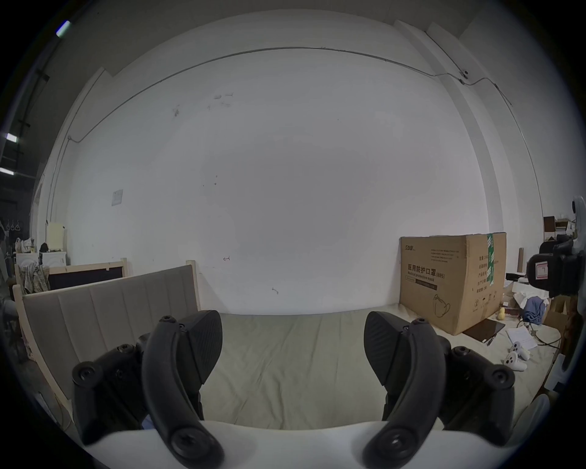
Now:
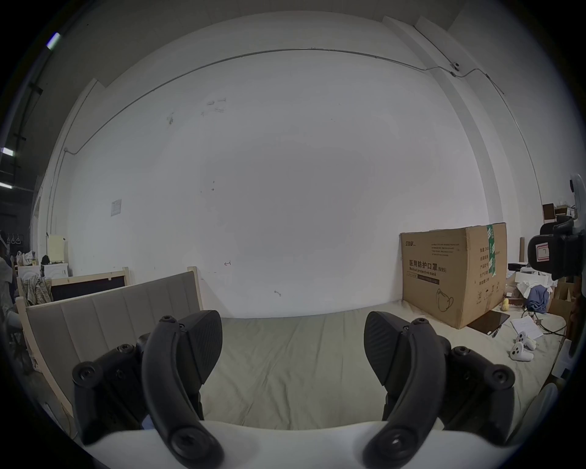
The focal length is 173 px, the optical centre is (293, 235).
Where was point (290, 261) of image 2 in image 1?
[289, 260]
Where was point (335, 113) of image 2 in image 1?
[341, 114]
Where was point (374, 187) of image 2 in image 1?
[377, 190]
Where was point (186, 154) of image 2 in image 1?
[190, 148]
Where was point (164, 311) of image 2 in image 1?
[161, 306]
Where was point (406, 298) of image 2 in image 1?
[403, 302]
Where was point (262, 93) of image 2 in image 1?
[269, 90]
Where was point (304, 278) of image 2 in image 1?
[302, 277]
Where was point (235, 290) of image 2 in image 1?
[233, 286]
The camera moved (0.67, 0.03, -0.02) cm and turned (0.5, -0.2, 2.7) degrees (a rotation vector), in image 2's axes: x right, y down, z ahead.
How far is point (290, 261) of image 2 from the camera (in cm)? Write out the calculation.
Match in image 1: (289, 260)
Lens distortion: small
With the camera's turn undone = (289, 260) rotated by (-0.5, 0.2, -2.7) degrees = (291, 262)
Parallax in x = 291 − 290 = 1 px, too small to triangulate
Depth by eye ≈ 114.7 cm
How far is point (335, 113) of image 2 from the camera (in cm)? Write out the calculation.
Match in image 1: (341, 114)
Lens distortion: too large to triangulate
Depth by eye ≈ 118.0 cm
